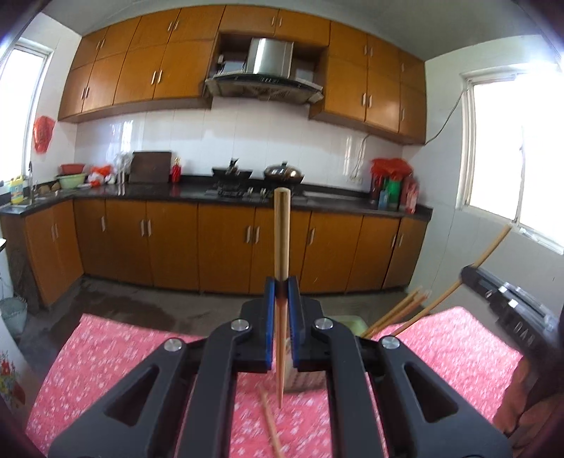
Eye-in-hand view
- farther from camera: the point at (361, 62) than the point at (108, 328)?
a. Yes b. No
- a.
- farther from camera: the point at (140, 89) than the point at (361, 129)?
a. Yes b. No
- b.
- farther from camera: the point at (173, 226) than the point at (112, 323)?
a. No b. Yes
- b.
